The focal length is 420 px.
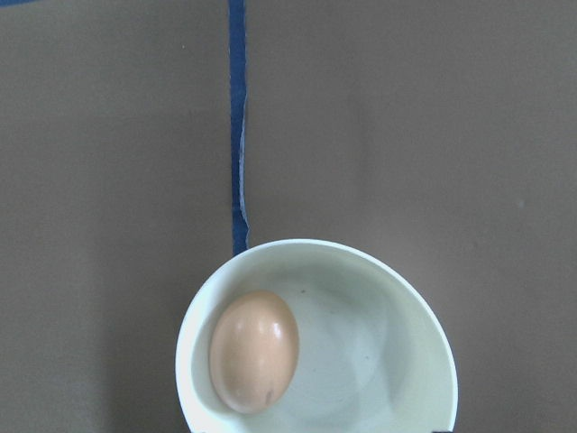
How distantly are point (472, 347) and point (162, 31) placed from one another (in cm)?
24.0

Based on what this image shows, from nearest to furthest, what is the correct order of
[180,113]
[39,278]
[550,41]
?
1. [550,41]
2. [180,113]
3. [39,278]

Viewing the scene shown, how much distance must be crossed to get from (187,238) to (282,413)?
0.11 meters

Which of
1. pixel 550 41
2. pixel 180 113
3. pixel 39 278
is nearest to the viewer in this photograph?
pixel 550 41

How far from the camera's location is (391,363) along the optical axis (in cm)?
21.0

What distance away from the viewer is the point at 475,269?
205 millimetres

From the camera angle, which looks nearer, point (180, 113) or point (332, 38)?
point (332, 38)

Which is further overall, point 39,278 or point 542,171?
point 39,278

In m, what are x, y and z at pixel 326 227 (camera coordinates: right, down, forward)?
(0.020, 0.005, 0.223)

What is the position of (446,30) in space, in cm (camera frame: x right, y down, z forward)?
(7.7, -9.3, 20.5)

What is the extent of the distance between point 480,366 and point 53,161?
0.891 ft

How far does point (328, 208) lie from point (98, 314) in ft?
0.52

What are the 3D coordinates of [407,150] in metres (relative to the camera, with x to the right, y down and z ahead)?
(0.060, -0.035, 0.212)

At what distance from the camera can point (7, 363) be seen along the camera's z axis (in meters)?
0.28

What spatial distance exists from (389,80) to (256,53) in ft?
0.24

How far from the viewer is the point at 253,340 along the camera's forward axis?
19.4cm

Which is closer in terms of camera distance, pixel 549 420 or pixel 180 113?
pixel 549 420

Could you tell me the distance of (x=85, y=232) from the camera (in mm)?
260

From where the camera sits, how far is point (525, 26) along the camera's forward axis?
197mm

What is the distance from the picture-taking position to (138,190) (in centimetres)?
25.0

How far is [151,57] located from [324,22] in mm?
102

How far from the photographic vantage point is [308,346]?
22.3 cm

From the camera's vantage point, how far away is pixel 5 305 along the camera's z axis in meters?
0.28
